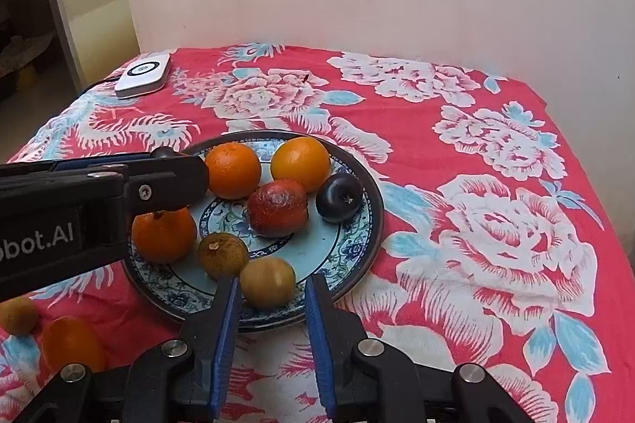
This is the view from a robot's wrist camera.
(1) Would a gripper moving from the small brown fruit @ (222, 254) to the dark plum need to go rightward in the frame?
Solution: yes
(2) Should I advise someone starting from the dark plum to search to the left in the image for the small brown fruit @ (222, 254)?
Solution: yes
